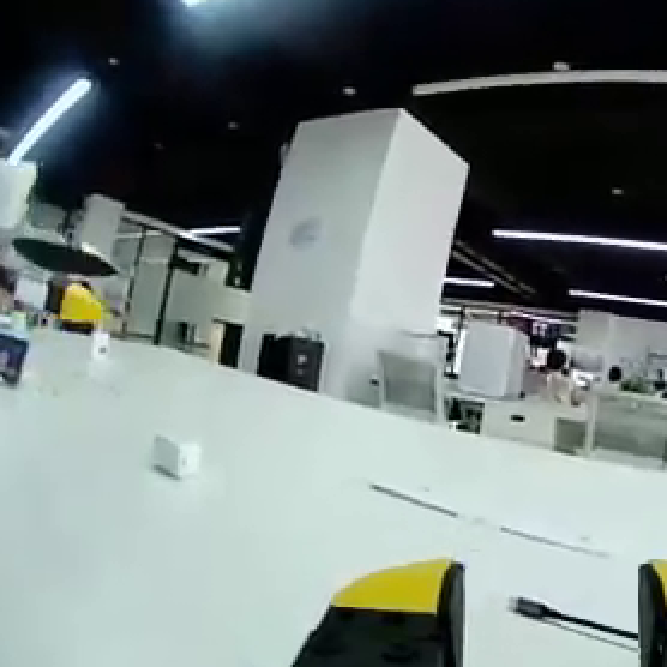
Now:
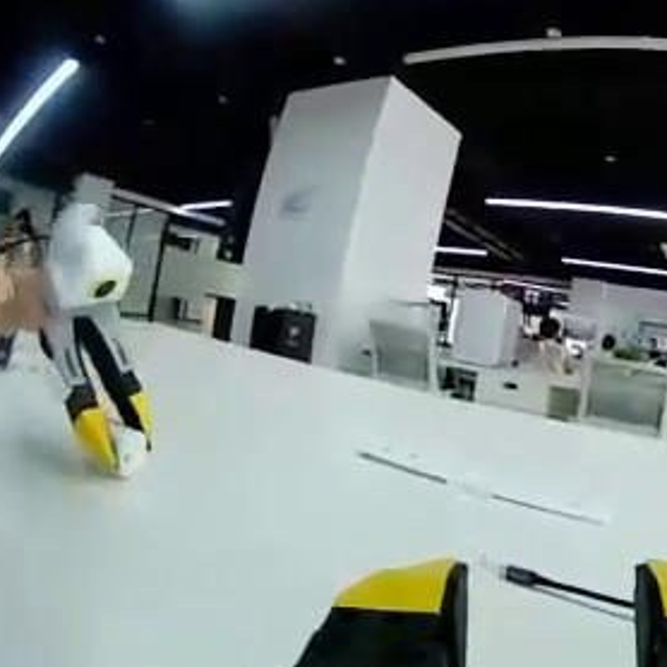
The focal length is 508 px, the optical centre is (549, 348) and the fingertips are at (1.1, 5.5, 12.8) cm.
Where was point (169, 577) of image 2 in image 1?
[174, 597]
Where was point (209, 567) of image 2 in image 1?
[215, 589]
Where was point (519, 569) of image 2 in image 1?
[528, 602]
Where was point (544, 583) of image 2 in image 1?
[553, 615]
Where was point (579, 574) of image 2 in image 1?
[586, 606]
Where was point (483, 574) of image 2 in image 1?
[491, 603]
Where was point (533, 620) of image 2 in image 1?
[541, 650]
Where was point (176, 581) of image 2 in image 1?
[181, 602]
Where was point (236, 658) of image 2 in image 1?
out of view
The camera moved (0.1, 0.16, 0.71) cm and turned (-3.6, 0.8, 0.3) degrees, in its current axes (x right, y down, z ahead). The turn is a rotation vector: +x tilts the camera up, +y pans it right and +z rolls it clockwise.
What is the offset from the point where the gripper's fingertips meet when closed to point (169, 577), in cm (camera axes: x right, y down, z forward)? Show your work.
Same point in image 1: (174, 597)
Lens distortion: too large to triangulate
Estimated depth ≈ 20.1 cm
Right of the camera ≈ -21.2 cm
Down from the camera ≈ 12.7 cm
From the fingertips = (right, down, depth) − fingertips = (-21.2, 12.7, 20.1) − (1.1, 5.5, 12.8) = (-22.3, 7.2, 7.3) cm
Between the fingers? no
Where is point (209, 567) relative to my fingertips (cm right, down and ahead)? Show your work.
Same point in image 1: (215, 589)
Lens distortion: too large to triangulate
Estimated depth ≈ 23.0 cm
Right of the camera ≈ -20.1 cm
Down from the camera ≈ 13.0 cm
From the fingertips = (right, down, depth) − fingertips = (-20.1, 13.0, 23.0) − (1.1, 5.5, 12.8) = (-21.2, 7.5, 10.2) cm
Between the fingers? no
